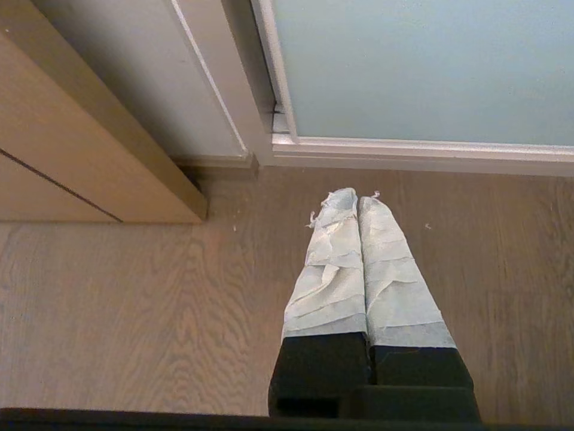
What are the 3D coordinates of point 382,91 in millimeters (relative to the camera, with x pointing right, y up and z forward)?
(139, 180, 558)

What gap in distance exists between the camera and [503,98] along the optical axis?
1.779ft

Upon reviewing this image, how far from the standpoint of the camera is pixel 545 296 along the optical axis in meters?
0.65

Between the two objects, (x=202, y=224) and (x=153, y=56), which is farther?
(x=202, y=224)

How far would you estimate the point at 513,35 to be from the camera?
16.91 inches

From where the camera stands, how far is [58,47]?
35.3cm

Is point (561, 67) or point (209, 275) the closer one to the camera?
point (561, 67)

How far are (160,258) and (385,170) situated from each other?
466 mm

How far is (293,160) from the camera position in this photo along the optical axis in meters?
0.77

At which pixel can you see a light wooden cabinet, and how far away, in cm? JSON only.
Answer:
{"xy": [23, 137], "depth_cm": 45.4}

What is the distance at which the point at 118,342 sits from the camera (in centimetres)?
70.9

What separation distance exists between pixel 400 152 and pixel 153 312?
54.0 cm

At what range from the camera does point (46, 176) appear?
56.7 centimetres

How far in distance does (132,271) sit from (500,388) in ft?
2.23

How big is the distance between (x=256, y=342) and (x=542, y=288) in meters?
0.52

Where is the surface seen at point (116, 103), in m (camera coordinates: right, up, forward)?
(-0.186, 0.123, 0.440)

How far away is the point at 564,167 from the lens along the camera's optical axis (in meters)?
0.70
